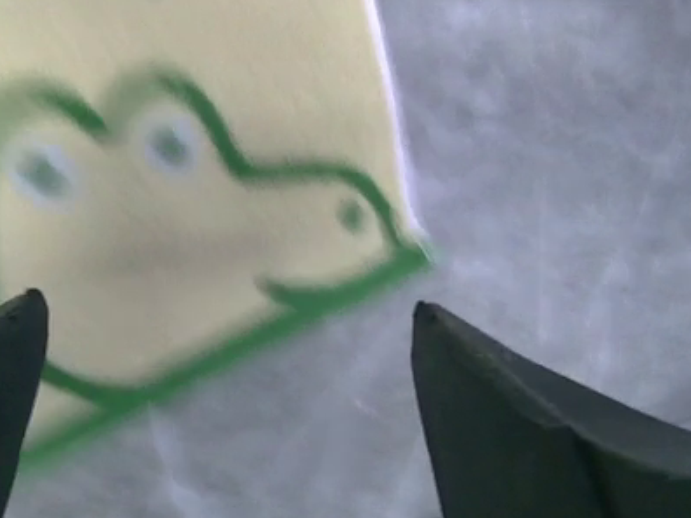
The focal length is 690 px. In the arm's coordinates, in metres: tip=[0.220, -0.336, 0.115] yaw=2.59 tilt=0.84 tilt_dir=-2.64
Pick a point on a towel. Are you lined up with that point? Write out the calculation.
Towel: at (56, 53)
Spot straight below the gripper: (92, 233)
Offset right in the image ≈ -0.010 m
Offset up in the image ≈ 0.062 m
Image right, in the arm's axes = (cos(yaw), sin(yaw)) = (cos(2.59), sin(2.59)) = (-0.852, 0.524)
Image up, in the arm's axes = (-sin(yaw), cos(yaw)) = (-0.524, -0.852)
Move = offset right × image right + offset up × image up = -0.010 × (-0.852, 0.524) + 0.062 × (-0.524, -0.852) = (-0.024, -0.058) m
New position = tip + move = (0.220, -0.336) + (-0.024, -0.058) = (0.196, -0.394) m
Distance to move = √((-0.024)² + (-0.058)²) = 0.063 m
Lined up (within 0.02 m)? 0.063 ≥ 0.02, so no
